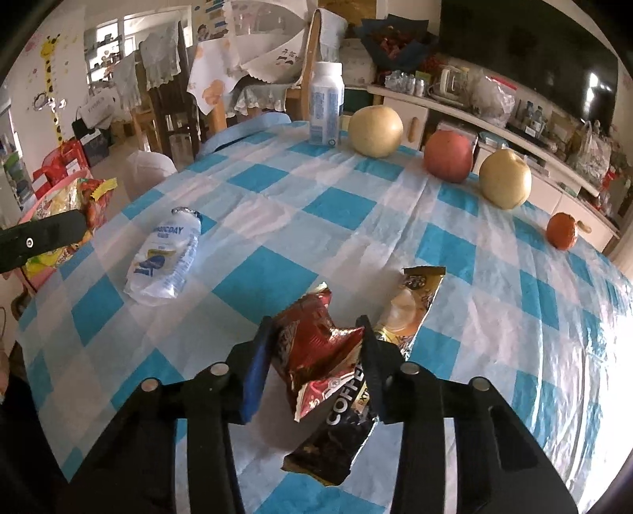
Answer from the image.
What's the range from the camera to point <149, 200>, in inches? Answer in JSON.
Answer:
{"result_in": 9.6}
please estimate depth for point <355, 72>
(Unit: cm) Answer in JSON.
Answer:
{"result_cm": 110.5}
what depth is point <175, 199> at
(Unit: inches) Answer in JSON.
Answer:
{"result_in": 9.6}
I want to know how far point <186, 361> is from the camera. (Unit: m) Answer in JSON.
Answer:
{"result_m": 0.124}
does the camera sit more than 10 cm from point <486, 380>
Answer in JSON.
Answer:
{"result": false}
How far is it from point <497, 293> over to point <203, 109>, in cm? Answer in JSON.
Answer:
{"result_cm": 142.5}
